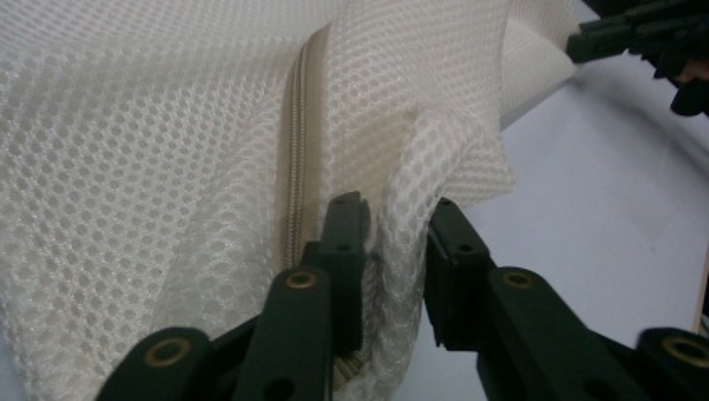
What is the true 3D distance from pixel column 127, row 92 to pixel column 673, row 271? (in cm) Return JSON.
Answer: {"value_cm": 31.4}
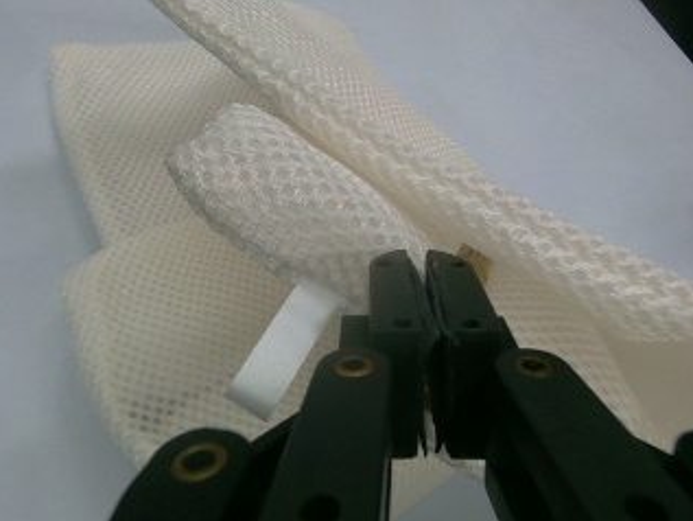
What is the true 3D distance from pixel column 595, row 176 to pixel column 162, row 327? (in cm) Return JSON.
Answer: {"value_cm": 32.9}
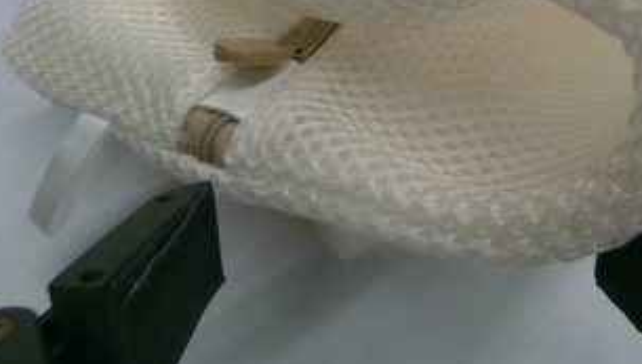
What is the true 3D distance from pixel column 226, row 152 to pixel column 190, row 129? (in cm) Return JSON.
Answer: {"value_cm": 2.0}
